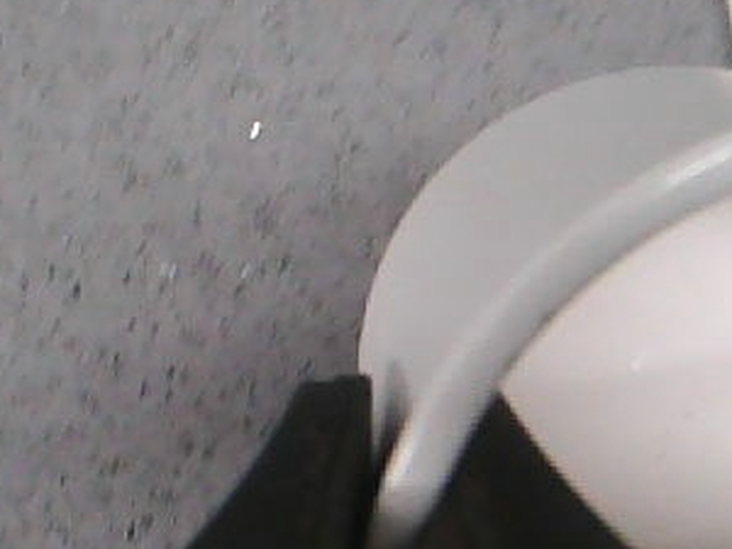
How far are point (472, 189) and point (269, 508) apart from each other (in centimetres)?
12.3

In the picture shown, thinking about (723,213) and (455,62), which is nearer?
(723,213)

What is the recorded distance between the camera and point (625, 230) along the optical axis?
9.5 cm

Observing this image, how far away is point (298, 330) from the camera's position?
353 millimetres

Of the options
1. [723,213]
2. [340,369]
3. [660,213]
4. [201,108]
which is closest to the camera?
[660,213]

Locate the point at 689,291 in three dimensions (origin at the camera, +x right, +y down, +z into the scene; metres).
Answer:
(0.049, 0.003, 0.182)

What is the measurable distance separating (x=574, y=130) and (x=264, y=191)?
16.7 centimetres

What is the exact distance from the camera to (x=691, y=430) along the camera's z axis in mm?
185

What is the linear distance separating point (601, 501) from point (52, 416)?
210 millimetres

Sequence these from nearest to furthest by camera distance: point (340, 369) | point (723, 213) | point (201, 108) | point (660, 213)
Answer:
point (660, 213)
point (723, 213)
point (340, 369)
point (201, 108)

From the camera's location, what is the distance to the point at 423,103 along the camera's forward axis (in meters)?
0.364

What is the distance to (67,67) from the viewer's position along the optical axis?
0.379 metres

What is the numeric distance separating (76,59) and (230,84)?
5.1 centimetres

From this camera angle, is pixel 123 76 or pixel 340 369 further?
pixel 123 76

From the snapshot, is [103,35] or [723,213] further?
[103,35]

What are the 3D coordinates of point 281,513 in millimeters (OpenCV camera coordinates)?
(-6, 18, 91)

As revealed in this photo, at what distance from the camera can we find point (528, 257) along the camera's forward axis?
0.098 m

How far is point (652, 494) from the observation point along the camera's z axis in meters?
0.186

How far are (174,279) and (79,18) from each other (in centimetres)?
9.4

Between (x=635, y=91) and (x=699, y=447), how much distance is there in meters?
0.081

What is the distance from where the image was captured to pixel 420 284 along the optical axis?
157 mm

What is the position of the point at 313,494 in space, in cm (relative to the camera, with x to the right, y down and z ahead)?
(-0.4, 1.7, 9.5)

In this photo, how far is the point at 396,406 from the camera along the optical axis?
108 mm
